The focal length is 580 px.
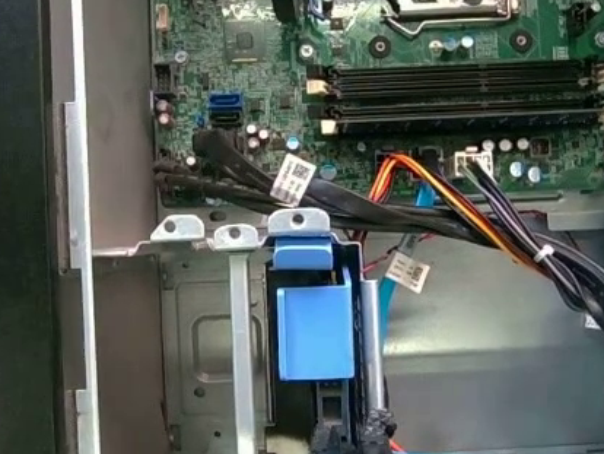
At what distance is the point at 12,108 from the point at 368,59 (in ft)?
0.655

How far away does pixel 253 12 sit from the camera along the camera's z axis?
307mm

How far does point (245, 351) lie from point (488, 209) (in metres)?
0.179

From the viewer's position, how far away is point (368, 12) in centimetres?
30.5

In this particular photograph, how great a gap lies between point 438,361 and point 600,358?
91 millimetres

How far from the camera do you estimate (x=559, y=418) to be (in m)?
0.316

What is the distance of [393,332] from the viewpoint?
319mm

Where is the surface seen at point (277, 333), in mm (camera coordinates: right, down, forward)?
(-7, 30, 164)

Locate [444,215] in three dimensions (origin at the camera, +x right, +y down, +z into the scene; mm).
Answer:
(64, -5, 256)

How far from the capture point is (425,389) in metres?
0.318

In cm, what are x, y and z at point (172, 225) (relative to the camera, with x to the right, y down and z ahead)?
(-3.7, 0.0, 16.5)

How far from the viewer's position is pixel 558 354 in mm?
317

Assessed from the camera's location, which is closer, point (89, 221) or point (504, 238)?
point (89, 221)

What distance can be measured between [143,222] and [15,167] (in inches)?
5.15

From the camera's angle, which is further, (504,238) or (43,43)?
(504,238)

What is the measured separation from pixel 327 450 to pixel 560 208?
0.211 m

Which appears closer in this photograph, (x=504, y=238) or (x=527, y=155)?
(x=504, y=238)

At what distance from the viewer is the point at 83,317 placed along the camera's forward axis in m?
0.154

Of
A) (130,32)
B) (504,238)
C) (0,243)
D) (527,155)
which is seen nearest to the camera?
(0,243)

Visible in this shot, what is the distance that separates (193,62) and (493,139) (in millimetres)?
163

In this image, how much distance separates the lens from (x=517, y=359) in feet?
1.042

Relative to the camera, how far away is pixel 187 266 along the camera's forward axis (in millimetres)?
319

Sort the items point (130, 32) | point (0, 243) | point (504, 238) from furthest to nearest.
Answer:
1. point (130, 32)
2. point (504, 238)
3. point (0, 243)
